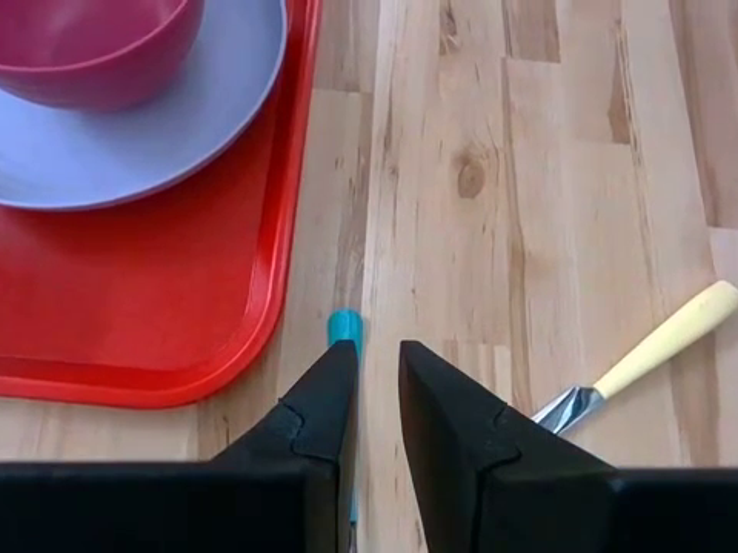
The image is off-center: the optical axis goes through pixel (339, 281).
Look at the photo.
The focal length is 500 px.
<question>What translation, in centimetres, carries the fingertip point onto the handle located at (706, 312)? Express it along the camera axes: x right, y down, z forward.</question>
<answer>[20.3, -0.1, 17.5]</answer>
